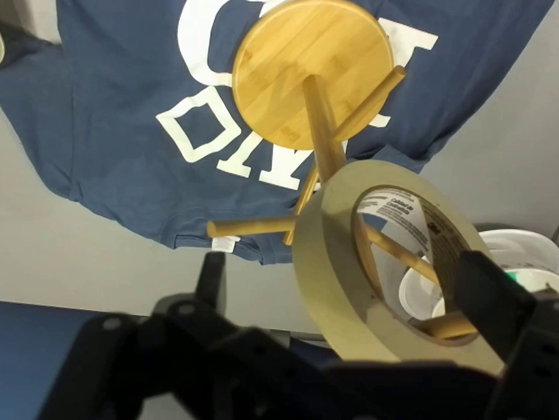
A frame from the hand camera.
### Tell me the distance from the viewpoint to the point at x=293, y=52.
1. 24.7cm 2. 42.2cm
2. 42.2cm

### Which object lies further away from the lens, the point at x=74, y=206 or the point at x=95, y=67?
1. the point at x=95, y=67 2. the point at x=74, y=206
2. the point at x=74, y=206

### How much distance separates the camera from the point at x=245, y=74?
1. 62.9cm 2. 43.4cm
2. 43.4cm

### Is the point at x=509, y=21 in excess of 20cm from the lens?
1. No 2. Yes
2. Yes

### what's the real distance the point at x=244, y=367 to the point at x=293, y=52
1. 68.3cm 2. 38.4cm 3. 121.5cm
2. 38.4cm

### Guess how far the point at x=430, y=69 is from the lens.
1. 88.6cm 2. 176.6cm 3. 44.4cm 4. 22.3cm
3. 44.4cm

